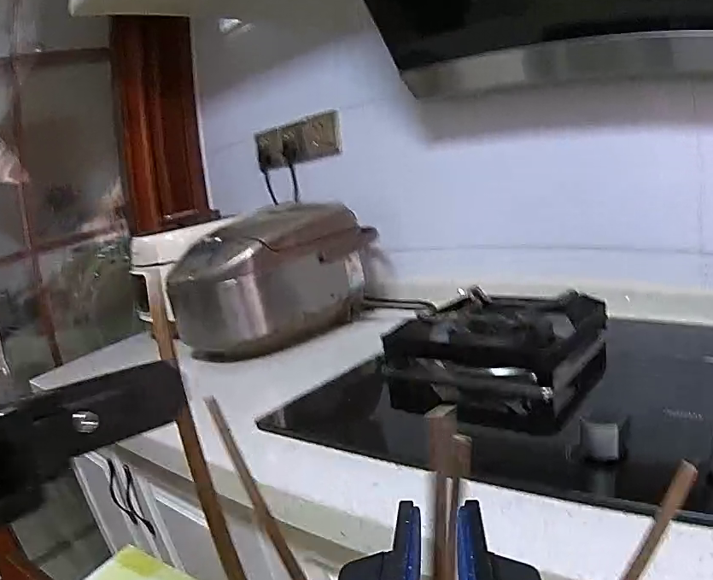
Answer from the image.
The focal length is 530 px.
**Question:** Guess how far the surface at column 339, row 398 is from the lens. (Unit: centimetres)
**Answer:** 57.4 cm

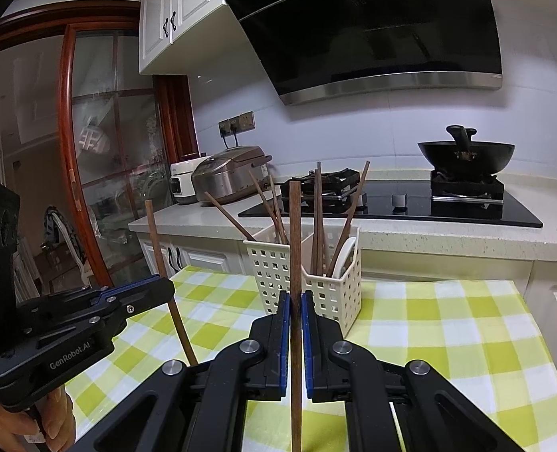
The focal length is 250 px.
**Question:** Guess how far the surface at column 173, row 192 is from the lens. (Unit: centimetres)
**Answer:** 123.2 cm

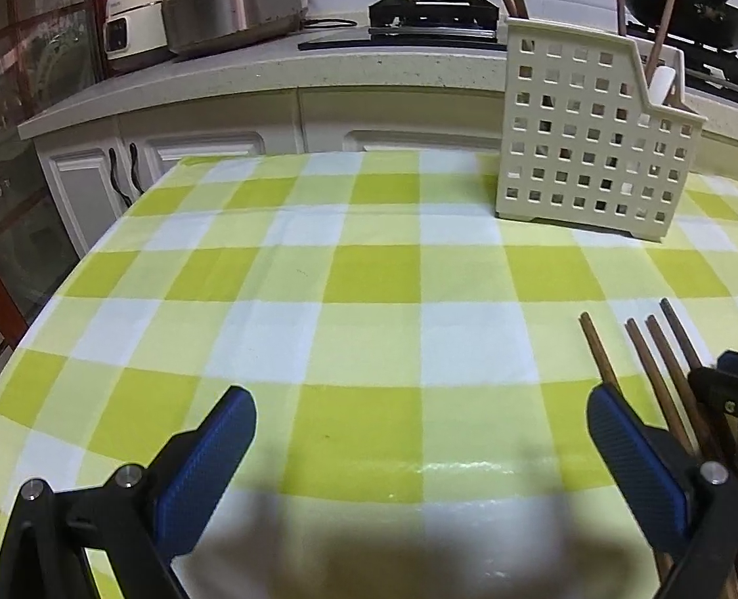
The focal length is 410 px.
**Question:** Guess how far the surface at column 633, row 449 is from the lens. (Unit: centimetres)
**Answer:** 7.7 cm

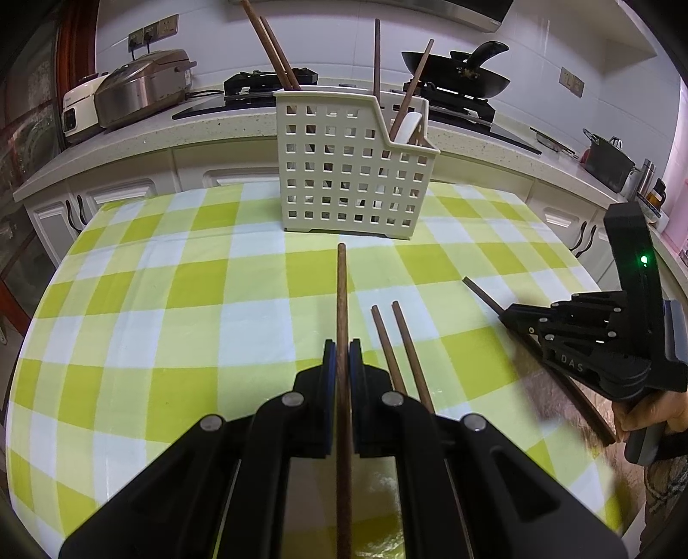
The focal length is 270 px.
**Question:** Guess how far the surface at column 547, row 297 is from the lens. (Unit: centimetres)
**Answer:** 24.6 cm

